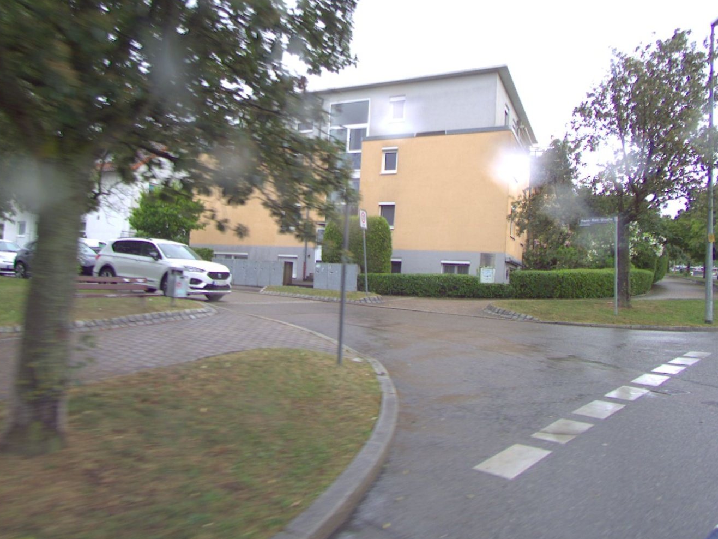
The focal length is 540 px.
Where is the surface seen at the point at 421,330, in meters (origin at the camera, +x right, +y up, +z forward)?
(1.21, -1.16, 10.98)

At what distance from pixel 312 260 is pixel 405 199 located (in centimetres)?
593

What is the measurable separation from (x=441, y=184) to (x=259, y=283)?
32.2 feet

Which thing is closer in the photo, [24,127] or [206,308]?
[24,127]

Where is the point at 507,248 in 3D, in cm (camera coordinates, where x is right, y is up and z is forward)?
(660, 91, 2515)

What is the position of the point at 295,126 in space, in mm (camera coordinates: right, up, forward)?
(-606, 1306, 5080)

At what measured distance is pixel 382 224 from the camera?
74.9 ft

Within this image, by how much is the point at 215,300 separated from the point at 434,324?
5660 mm

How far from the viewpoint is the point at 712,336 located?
12.0m

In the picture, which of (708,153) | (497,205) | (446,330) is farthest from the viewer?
(497,205)

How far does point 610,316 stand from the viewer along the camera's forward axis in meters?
15.1

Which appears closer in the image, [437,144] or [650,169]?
[650,169]

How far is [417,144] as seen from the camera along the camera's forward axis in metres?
27.0

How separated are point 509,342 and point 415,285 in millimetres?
12294

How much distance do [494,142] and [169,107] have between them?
77.3 feet

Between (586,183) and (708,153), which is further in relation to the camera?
(586,183)

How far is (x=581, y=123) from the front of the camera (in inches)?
618

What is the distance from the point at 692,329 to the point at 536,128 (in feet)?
81.0

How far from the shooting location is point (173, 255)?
14439mm

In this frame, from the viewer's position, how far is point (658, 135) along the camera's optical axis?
1563cm

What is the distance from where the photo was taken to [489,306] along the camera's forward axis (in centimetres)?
1677

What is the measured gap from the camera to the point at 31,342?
7248 millimetres

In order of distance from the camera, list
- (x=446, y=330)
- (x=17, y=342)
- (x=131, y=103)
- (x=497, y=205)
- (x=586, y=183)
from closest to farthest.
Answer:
(x=131, y=103), (x=17, y=342), (x=446, y=330), (x=586, y=183), (x=497, y=205)
